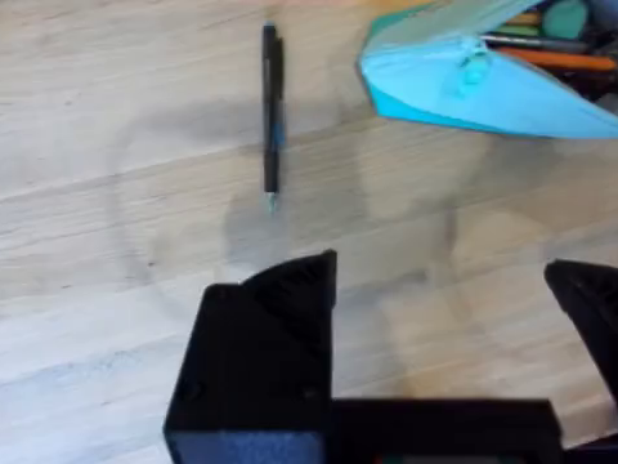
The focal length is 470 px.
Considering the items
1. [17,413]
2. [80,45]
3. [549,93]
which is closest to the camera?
[549,93]

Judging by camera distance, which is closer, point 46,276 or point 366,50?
point 366,50

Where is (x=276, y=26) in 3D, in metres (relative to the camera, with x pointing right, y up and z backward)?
(-0.025, 0.162, -0.374)

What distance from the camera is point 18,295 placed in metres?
0.382

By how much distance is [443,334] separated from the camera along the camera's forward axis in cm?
42.2

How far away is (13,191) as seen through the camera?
0.371 metres

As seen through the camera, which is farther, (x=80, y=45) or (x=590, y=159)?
(x=590, y=159)

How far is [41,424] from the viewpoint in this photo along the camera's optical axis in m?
0.395

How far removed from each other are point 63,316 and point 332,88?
0.929 ft

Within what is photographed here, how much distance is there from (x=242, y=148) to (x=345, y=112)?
90 mm

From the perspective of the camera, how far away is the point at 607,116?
1.074ft

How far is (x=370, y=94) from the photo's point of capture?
388 mm

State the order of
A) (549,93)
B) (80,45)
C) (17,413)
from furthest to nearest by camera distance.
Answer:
(17,413), (80,45), (549,93)

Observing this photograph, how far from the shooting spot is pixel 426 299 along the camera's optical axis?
1.366ft

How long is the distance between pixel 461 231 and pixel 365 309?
11.1cm

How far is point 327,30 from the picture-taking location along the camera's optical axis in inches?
14.91

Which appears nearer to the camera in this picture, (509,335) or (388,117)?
(388,117)

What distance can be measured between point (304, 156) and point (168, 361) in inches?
8.07

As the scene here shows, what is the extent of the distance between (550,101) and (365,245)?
180 mm

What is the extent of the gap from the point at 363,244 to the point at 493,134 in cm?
15.0

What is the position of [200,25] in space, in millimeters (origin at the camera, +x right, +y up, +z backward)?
(-83, 159, -369)

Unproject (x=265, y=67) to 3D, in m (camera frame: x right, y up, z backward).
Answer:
(-0.033, 0.129, -0.372)

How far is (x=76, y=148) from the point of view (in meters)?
0.371
